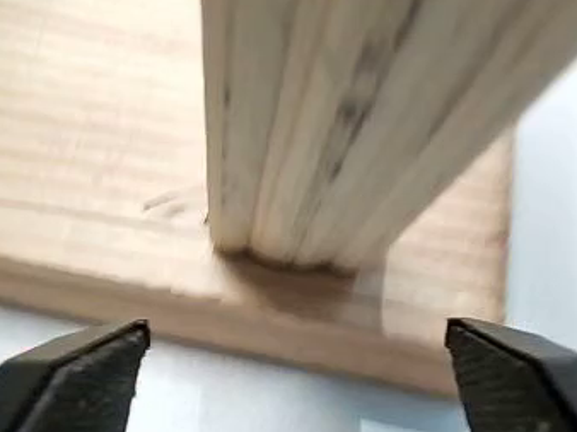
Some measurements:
How much distance separates the camera from the point at (251,171)? 0.096 m
what is distance of the point at (454,332) to the camera 0.094 m
Need depth of the point at (221,391) from the camera. 0.130 m
What distance separates the point at (79,116) from the point at (330,113)? 0.101 m
Estimate the true distance between the point at (454,332) and the point at (390,338). 0.026 m
Estimate the distance between the camera and the point at (330,113). 0.076 m
